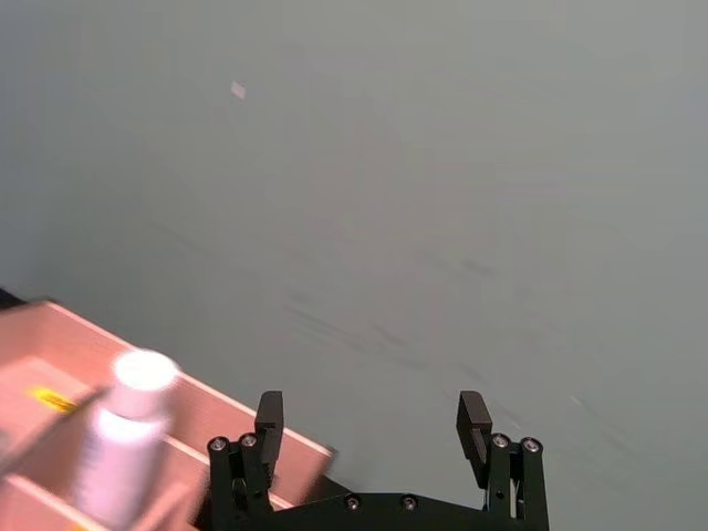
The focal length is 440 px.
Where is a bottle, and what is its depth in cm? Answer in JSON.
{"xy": [128, 425], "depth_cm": 24.5}
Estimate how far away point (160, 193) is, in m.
0.518
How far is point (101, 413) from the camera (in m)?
0.248
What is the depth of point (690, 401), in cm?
40.3
